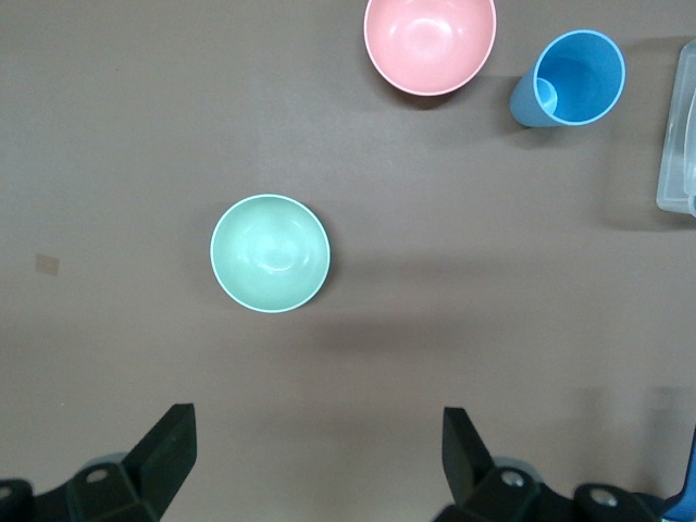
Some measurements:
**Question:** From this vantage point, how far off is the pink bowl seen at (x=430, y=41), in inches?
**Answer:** 18.4

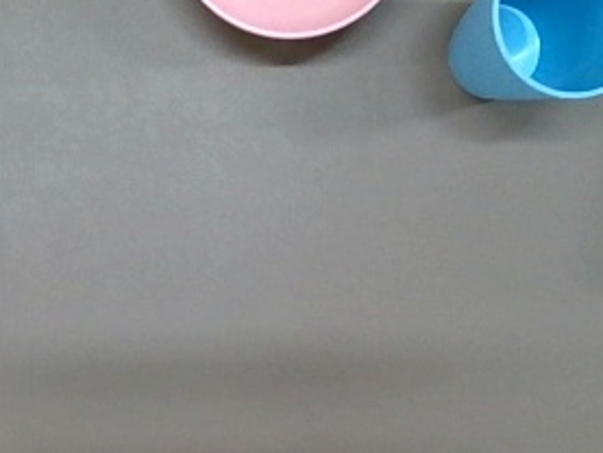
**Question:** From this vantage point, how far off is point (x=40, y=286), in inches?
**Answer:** 19.9

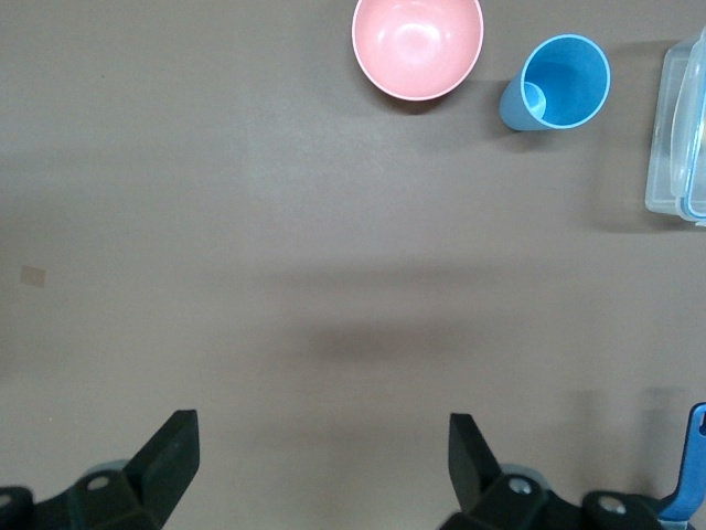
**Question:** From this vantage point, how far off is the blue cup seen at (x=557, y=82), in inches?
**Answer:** 18.1

